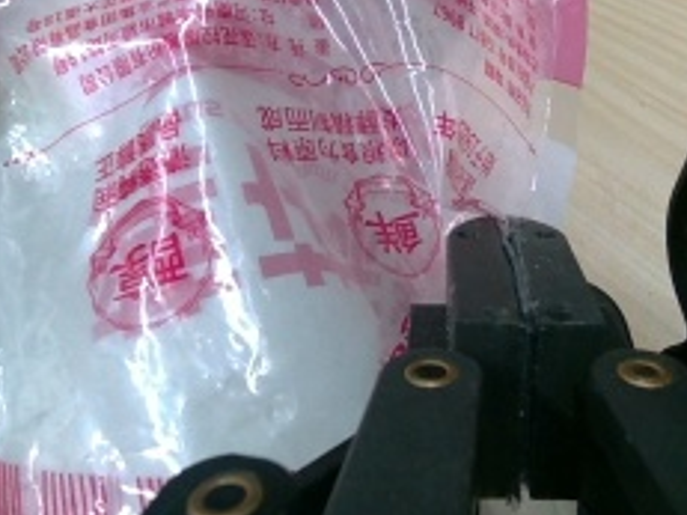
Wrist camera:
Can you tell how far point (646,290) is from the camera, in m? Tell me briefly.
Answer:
The z-distance from the camera to point (646,290) is 0.222 m.
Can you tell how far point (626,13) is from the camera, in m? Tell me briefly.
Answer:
The z-distance from the camera to point (626,13) is 0.287 m.
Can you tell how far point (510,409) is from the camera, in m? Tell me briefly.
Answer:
The z-distance from the camera to point (510,409) is 0.079 m.
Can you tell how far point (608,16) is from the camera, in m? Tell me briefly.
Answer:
The z-distance from the camera to point (608,16) is 0.290 m.
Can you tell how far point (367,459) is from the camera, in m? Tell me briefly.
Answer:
The z-distance from the camera to point (367,459) is 0.060 m.
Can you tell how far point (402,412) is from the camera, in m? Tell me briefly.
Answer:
The z-distance from the camera to point (402,412) is 0.067 m.
